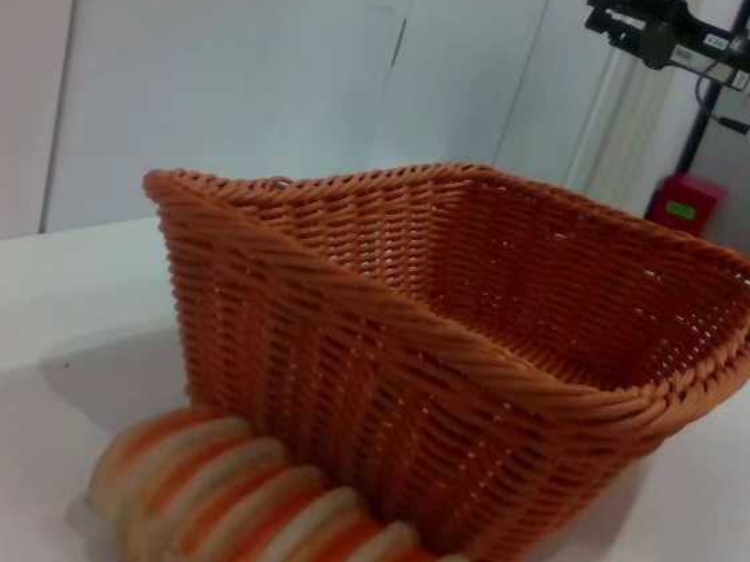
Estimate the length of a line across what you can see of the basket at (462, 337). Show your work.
Actual size ≈ 17.3 cm
Edges: (169, 252), (668, 435)
Size in the image = √((668 − 169)² + (435 − 252)²) = 531 px
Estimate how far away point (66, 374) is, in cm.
34.7
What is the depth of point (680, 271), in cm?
42.7
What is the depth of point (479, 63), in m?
0.870
